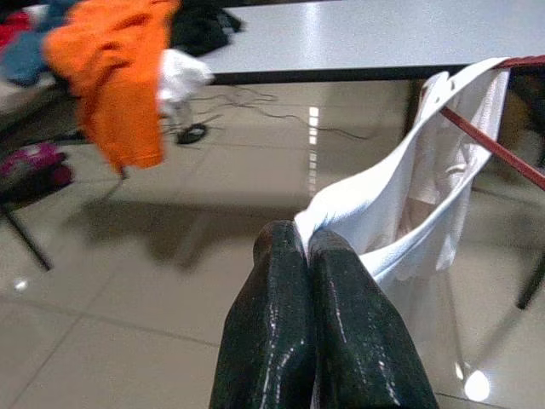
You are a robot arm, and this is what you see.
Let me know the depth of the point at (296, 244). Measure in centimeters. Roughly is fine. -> 8cm
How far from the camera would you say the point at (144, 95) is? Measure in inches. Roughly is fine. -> 25in
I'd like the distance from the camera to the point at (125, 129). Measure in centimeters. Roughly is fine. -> 67cm
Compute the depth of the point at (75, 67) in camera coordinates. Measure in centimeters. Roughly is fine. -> 63cm
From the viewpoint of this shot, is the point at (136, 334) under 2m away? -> Yes
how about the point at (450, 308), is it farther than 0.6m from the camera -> Yes
